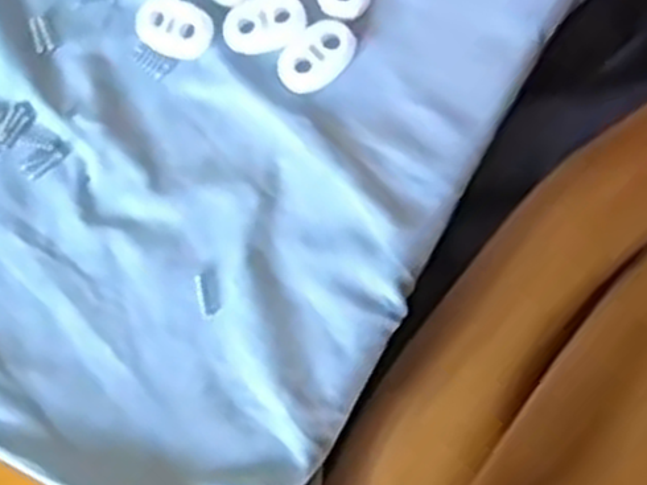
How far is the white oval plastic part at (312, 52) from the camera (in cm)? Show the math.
Edge pixels: (285, 87), (349, 26)
Physical size ≈ 2.4 cm
Size in the image = √((349 - 285)² + (87 - 26)²) = 88 px
Focal length ≈ 1030 px
Distance from the camera = focal length · physical size / size in the image = 1030 · 2.4 / 88 = 28.1 cm
